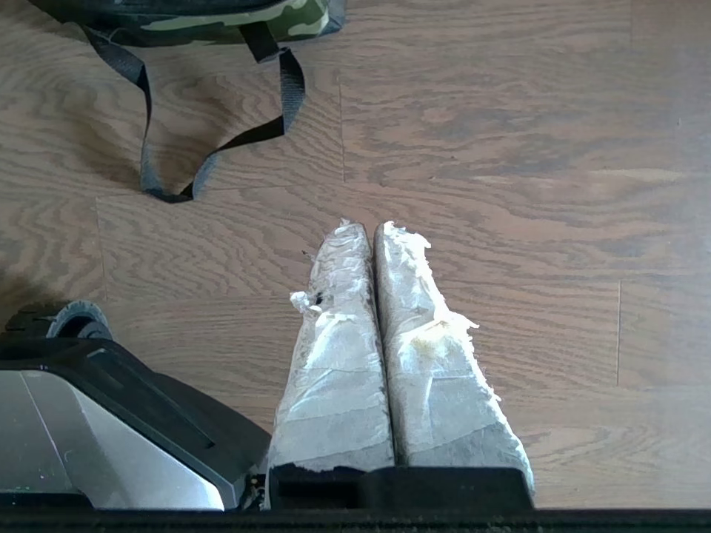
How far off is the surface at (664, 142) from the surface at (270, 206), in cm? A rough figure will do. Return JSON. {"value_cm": 46}
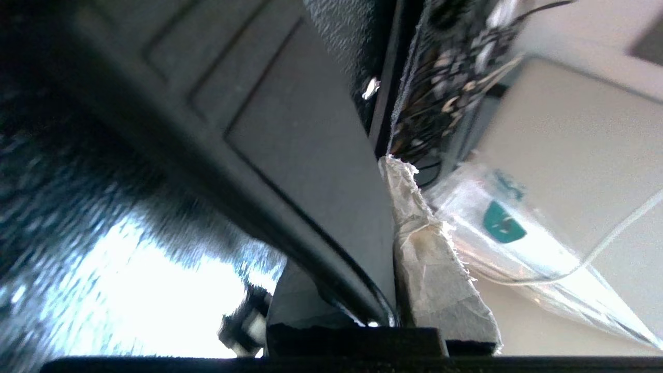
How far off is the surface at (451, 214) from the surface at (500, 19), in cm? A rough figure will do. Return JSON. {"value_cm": 38}
